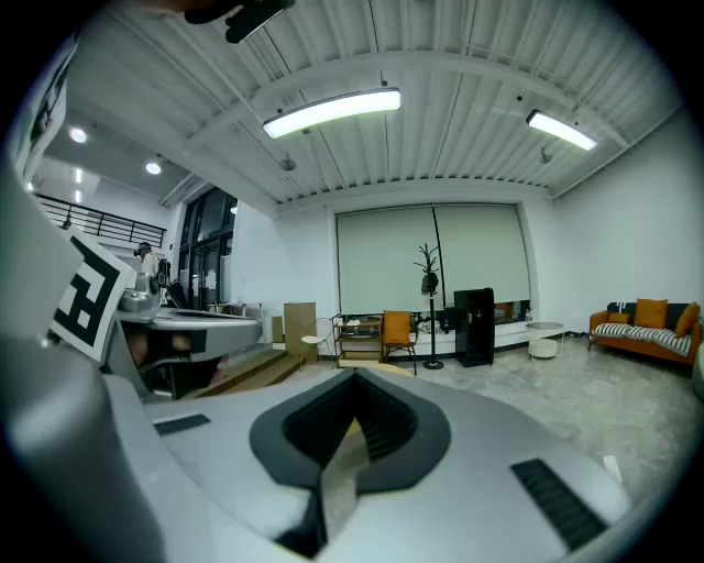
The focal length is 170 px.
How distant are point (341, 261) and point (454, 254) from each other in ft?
6.260

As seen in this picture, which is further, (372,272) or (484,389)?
(372,272)

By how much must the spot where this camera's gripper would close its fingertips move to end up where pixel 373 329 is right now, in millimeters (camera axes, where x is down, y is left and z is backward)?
(647, -293, -2539)

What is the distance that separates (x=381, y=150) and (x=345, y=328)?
9.115 feet

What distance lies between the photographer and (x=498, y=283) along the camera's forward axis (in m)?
2.281

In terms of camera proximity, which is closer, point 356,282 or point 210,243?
point 356,282

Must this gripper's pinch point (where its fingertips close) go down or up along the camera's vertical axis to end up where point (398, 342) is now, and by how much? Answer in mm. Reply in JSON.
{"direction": "down", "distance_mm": 705}

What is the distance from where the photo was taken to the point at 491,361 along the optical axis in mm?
1763

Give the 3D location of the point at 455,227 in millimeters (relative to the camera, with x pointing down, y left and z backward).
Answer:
(-1004, -1687, -2466)

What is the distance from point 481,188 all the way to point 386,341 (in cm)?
289.5

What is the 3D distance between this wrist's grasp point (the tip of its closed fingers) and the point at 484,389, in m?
2.074

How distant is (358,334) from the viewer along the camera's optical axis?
104.47 inches

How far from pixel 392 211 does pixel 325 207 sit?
1.176 metres

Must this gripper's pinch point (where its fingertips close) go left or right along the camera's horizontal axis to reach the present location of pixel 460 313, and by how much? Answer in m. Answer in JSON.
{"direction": "right", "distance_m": 1.466}

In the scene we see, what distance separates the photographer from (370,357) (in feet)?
7.961

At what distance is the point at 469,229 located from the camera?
7.931 feet

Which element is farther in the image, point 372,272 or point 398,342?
point 372,272

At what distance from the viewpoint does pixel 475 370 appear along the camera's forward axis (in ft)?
5.726

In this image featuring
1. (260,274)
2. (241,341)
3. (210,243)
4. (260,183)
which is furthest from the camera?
(210,243)

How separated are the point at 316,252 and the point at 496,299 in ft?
10.349

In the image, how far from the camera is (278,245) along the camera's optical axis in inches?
113.09

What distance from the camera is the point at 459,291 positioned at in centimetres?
209.5

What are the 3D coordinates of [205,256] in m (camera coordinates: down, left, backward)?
(-0.835, 4.228, -3.673)

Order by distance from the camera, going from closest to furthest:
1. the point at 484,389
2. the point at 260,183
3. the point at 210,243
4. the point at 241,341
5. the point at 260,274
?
the point at 241,341 → the point at 484,389 → the point at 260,183 → the point at 260,274 → the point at 210,243

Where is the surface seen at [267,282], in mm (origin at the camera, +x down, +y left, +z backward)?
(-82, 1643, -2882)

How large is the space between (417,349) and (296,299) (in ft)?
6.978

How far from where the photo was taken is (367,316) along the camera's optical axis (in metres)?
2.787
